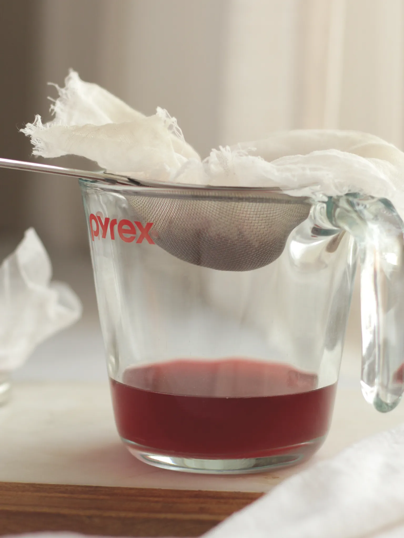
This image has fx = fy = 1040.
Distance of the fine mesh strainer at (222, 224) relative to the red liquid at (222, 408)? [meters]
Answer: 0.068 meters
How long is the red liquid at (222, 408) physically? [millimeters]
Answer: 82 millimeters
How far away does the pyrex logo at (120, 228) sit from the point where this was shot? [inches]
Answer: 15.6 inches
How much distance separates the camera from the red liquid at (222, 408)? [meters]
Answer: 0.384 meters
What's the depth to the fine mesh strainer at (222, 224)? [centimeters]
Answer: 38.6 centimeters
